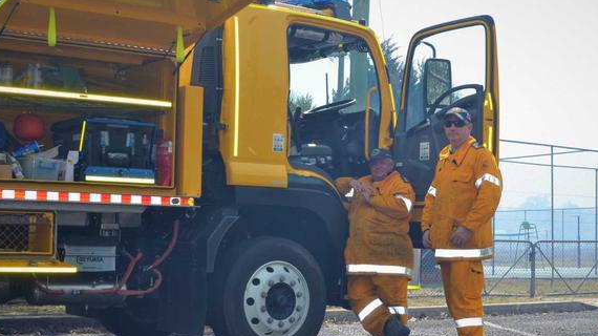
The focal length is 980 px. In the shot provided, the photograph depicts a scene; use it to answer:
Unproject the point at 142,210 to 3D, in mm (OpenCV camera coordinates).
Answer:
(-1174, 318, 7390)

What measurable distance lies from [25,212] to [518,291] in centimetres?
1205

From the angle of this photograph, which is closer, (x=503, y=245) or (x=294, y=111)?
(x=294, y=111)

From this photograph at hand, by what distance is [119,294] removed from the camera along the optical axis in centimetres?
743

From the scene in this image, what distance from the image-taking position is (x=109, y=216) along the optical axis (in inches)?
292

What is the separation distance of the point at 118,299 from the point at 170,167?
3.52ft

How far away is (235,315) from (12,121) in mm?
2329

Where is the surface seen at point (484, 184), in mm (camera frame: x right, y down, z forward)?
(1346, 118, 7143)

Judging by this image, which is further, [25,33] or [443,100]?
[443,100]

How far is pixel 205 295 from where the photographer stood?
7621 millimetres

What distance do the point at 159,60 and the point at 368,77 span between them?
2.71m

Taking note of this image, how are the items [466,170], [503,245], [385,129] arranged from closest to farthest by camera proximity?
[466,170]
[385,129]
[503,245]

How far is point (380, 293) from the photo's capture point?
27.1ft

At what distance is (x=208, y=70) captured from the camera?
8.09m

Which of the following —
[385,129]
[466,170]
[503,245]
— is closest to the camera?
[466,170]

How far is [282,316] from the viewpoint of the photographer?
25.7ft

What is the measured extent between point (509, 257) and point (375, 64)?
1289cm

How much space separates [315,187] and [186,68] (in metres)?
1.47

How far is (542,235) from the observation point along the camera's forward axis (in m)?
48.0

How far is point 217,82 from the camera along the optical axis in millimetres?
7964

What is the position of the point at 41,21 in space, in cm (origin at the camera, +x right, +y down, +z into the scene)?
(-190, -108, 729)

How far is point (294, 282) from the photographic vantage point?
7.92m
